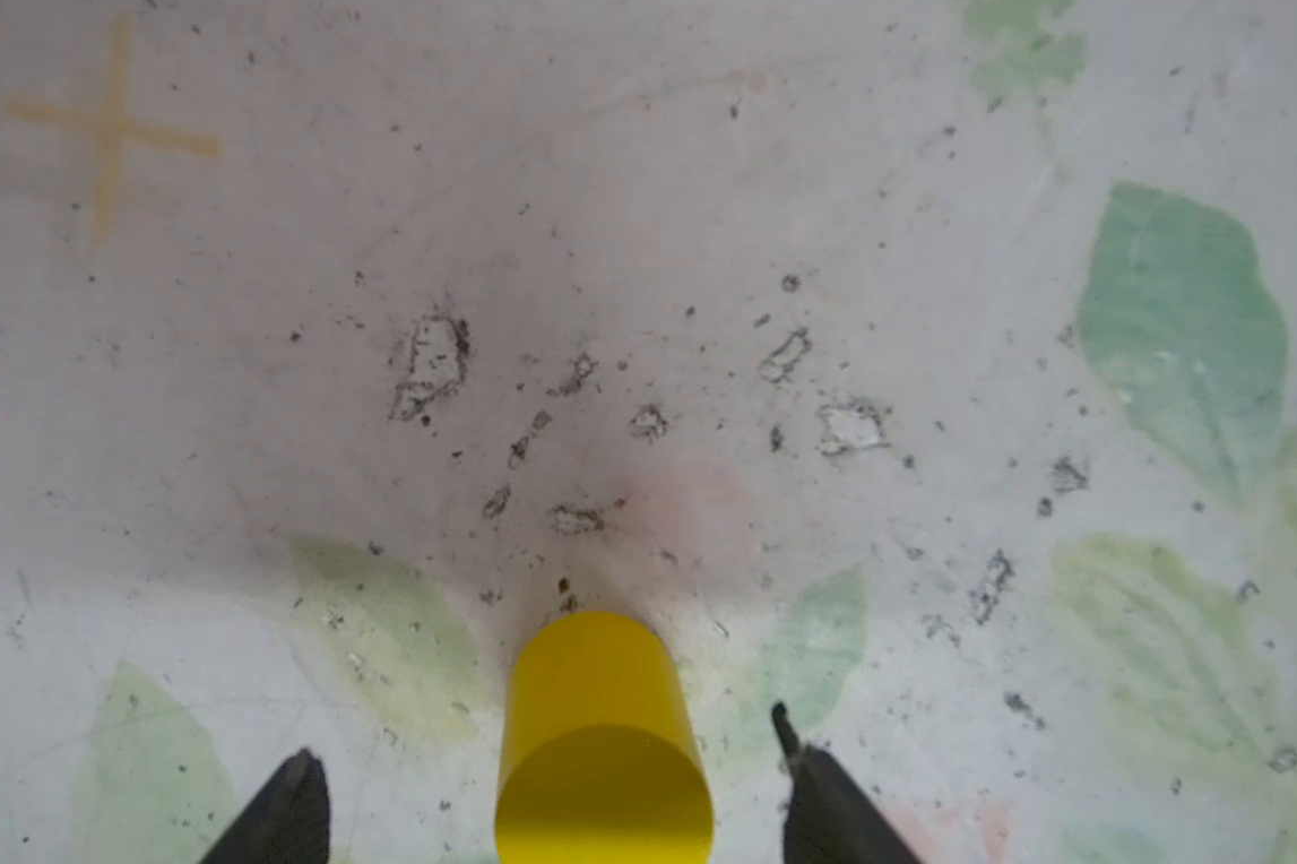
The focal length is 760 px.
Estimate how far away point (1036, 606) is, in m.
0.13
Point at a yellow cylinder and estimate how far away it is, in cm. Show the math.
Location: (606, 820)
Opposite edges: (501, 771), (702, 771)
Size in pixels = 702 - 501 = 201 px
Physical size ≈ 2.7 cm
Distance = focal length * physical size / size in pixels = 760 * 2.7 / 201 = 10.2 cm
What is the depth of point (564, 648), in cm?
12.2
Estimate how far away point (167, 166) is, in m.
0.12
